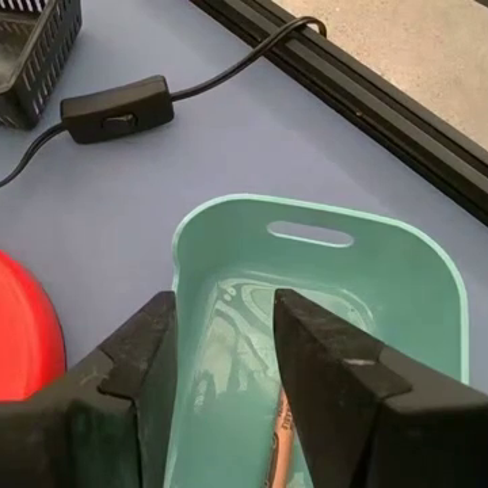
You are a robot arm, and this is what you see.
Q1. Ignoring left-right and up-down, how far ahead of the fingers along the tool axis is the teal tray at (377, 273)? No need to be exact.
A1. 74 millimetres in the pointing direction.

Q2. which way to nudge the arm for the teal tray at (377, 273), left or right
A2. Right, as far as I can tell.

